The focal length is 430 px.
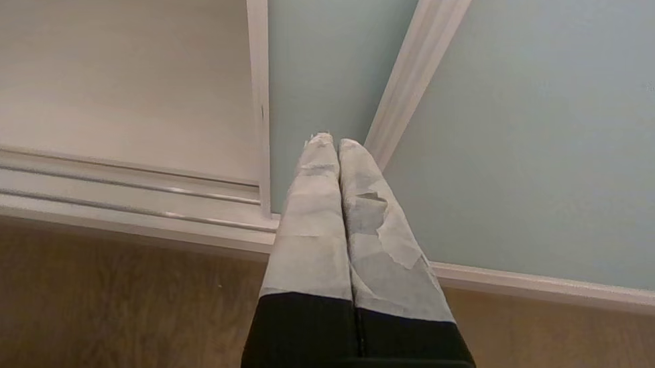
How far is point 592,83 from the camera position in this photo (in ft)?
0.981

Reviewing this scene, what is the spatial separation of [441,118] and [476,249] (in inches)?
13.08

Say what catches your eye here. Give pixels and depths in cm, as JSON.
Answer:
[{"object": "door", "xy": [568, 118], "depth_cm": 33.7}]

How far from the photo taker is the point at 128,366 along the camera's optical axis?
0.616 m

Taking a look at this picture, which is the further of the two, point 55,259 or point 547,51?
point 55,259

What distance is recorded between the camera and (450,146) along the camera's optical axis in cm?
38.3

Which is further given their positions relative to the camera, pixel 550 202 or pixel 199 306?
pixel 199 306

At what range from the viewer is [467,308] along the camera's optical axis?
2.297 ft

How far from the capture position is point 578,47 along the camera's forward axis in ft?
0.886

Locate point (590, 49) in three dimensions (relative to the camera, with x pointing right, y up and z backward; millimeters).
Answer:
(159, 82, -270)

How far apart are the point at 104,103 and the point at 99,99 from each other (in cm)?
1.2

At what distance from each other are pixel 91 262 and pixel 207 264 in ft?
0.609

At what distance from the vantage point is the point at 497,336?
27.23 inches

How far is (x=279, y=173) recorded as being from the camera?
20.11 inches

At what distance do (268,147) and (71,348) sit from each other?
0.454m

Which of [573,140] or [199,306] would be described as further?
[199,306]

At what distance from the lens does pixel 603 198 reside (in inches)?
17.77

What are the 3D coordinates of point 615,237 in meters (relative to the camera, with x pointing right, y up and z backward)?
(0.345, -0.064, -0.544)
